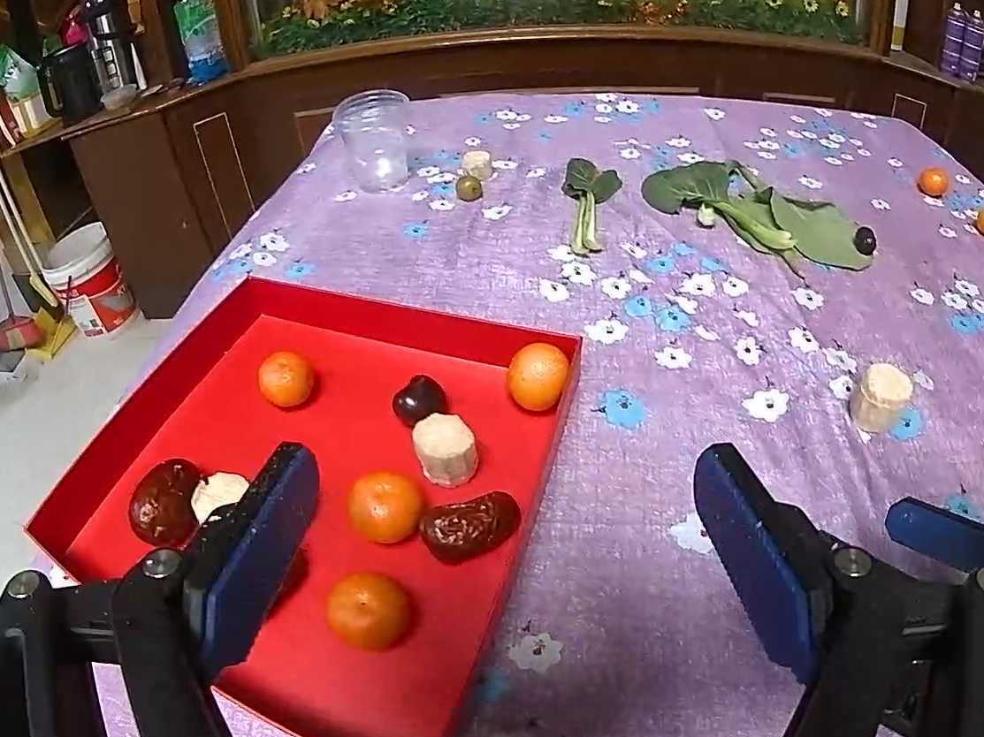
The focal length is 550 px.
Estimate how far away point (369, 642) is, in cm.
17.9
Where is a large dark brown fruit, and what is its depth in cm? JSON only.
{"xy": [163, 520], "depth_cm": 20.9}
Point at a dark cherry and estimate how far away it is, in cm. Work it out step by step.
Position in the image: (418, 399)
Edges: (392, 409), (442, 389)
Size in pixels = √((442 - 392)² + (409 - 389)²) = 54 px
True size ≈ 2.9 cm
Distance from the camera = focal length · true size / size in pixels = 550 · 2.9 / 54 = 29.5 cm
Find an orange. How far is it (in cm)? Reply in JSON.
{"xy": [369, 611], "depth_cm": 18.2}
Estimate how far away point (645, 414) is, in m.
0.290
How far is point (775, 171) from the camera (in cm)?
51.8
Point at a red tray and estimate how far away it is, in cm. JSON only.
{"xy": [378, 710], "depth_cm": 16.7}
